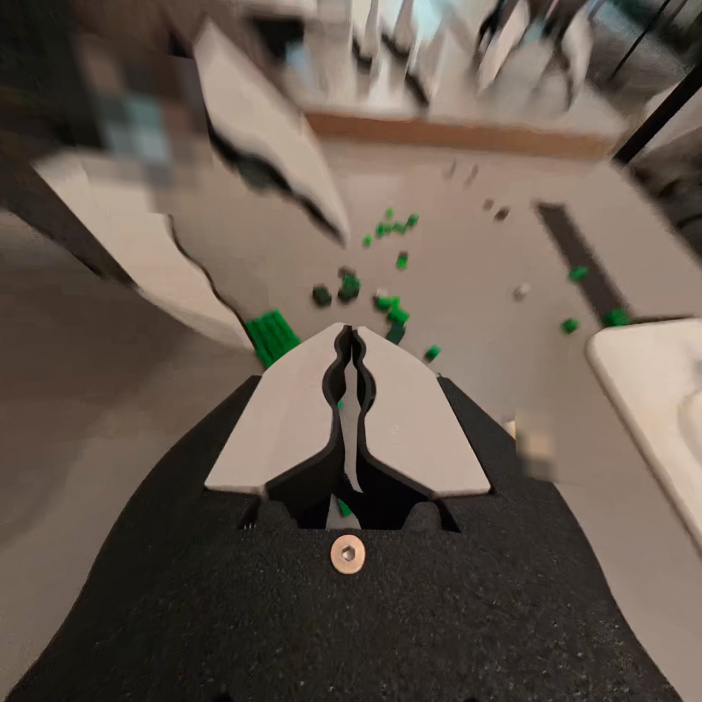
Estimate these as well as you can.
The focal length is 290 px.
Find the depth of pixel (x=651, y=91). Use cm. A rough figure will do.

248

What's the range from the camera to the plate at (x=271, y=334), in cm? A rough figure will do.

23

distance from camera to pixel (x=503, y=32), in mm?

370

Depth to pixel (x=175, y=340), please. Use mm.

218

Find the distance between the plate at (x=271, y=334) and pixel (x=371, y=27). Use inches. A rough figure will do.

17

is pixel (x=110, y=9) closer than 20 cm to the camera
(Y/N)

Y

